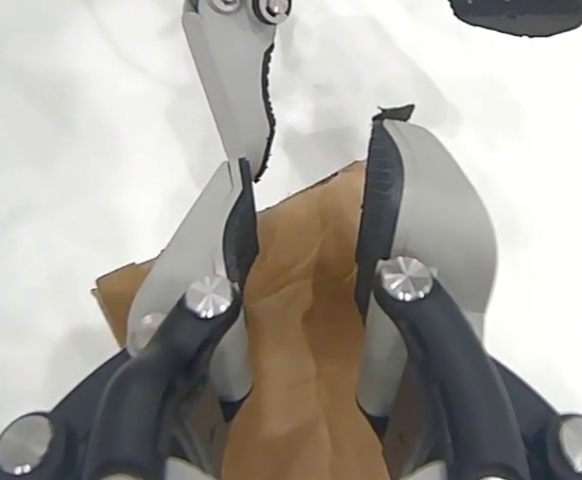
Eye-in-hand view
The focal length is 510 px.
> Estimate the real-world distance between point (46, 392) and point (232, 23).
6.4in
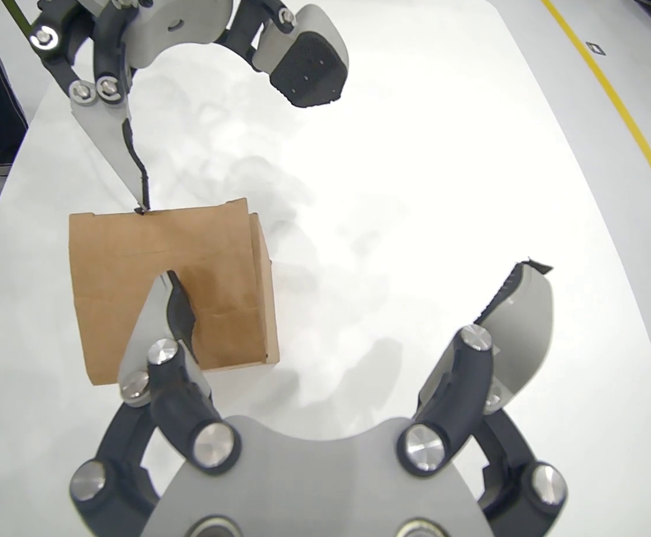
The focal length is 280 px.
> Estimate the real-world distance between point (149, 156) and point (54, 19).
7.0in
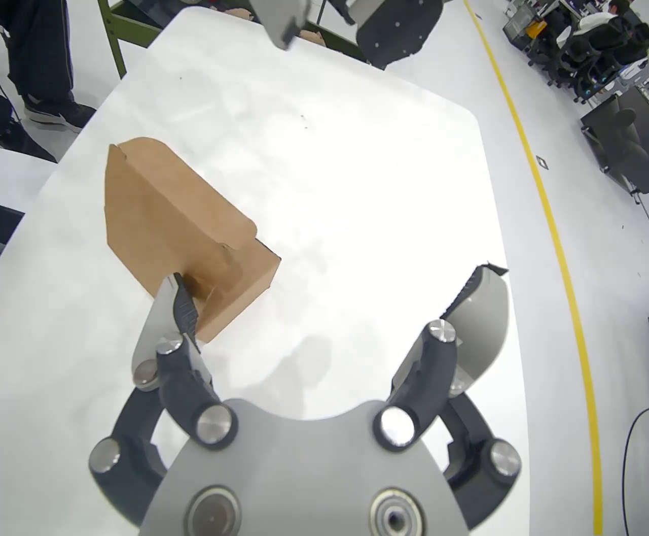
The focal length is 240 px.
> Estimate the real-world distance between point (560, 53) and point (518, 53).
18.9in
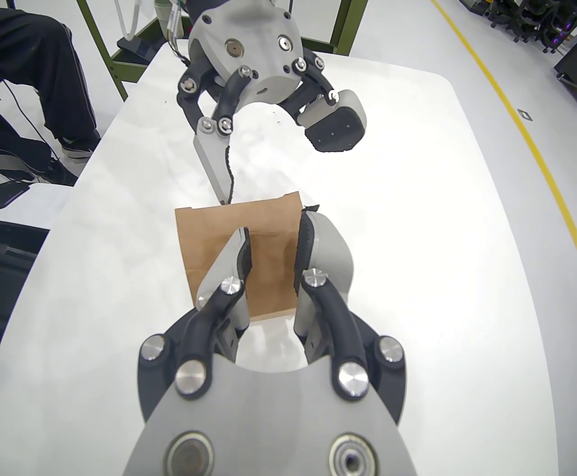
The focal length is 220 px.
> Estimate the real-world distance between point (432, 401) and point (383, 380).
8.5in
